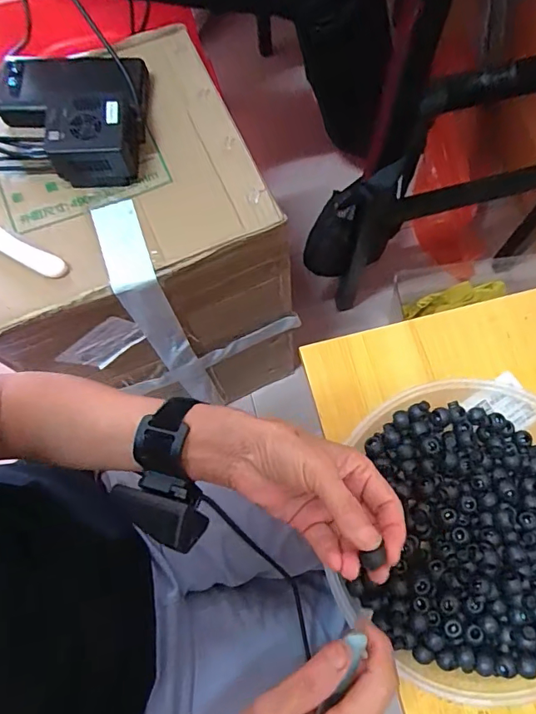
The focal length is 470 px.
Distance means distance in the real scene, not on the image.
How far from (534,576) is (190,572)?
0.333 metres

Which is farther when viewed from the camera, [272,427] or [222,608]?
[222,608]

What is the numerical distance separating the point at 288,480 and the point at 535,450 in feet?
0.731

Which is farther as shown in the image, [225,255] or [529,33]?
[529,33]

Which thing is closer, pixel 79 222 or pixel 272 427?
pixel 272 427

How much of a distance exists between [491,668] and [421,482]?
0.137 m

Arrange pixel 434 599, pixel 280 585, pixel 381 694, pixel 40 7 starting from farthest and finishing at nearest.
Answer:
pixel 40 7 > pixel 280 585 > pixel 434 599 > pixel 381 694

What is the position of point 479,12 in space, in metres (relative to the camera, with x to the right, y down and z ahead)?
(0.206, -0.328, 0.482)

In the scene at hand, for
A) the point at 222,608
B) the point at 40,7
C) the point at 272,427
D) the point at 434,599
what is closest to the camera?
the point at 272,427

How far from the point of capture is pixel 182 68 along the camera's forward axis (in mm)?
562

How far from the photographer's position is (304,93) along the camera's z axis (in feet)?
4.122

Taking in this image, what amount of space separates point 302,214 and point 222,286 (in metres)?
0.635

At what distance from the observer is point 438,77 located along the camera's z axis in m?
0.505

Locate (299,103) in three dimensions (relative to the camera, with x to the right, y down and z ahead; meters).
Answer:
(0.085, -0.645, 1.290)

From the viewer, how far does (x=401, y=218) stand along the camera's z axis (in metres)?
0.740

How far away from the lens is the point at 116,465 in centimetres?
33.9

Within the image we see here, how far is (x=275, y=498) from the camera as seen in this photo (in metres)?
0.296

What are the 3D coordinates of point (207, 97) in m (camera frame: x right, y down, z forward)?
(-0.066, -0.285, 0.564)

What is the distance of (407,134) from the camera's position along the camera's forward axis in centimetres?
55.1

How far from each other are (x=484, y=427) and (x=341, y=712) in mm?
242

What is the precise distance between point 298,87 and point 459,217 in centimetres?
55.7

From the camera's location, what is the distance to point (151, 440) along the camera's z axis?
0.309 meters

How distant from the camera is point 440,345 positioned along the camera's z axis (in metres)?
0.427
